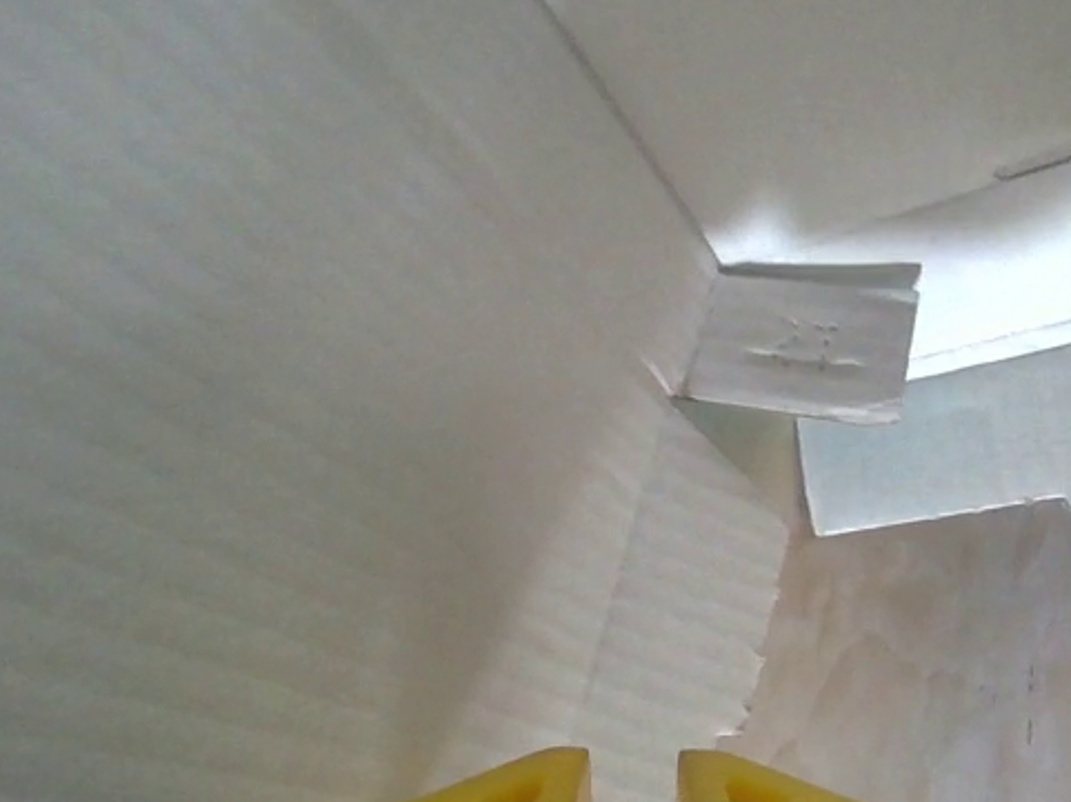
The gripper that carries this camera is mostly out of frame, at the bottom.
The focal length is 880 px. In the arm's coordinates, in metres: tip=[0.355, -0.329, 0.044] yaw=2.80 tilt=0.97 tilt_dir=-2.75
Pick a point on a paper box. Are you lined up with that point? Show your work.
Paper box: at (265, 378)
Where the gripper would land if it went straight down: (483, 759)
Gap right in the picture ≈ -0.030 m
Gap up in the picture ≈ 0.043 m
Picture right, in the arm's axes = (cos(yaw), sin(yaw)) = (cos(2.80), sin(2.80)) = (-0.942, 0.335)
Picture up, in the arm's axes = (-sin(yaw), cos(yaw)) = (-0.335, -0.942)
Move = gap right · picture right + gap up · picture up = -0.030 · (-0.942, 0.335) + 0.043 · (-0.335, -0.942) = (0.014, -0.051) m
Target = tip + move = (0.355, -0.329) + (0.014, -0.051) = (0.369, -0.380) m
Distance to move = √(0.014² + (-0.051)²) = 0.053 m
Lined up (within 0.02 m)? 0.053 ≥ 0.02, so no
